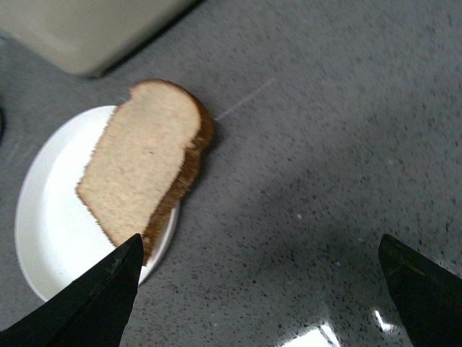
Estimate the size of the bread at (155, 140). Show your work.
True size ≈ 13.4 cm
Endpoints: (104, 231), (185, 90)
Size in the image = √((185 − 104)² + (231 − 90)²) = 163 px
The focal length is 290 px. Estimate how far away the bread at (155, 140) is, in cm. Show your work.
Distance = focal length × true size ÷ size in the image = 290 × 13.4 ÷ 163 = 23.8 cm
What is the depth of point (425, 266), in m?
0.08
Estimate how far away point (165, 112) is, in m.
0.23
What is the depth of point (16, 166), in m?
0.34
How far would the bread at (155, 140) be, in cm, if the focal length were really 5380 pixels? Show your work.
Distance = focal length × true size ÷ size in the image = 5380 × 13.4 ÷ 163 = 442.3 cm
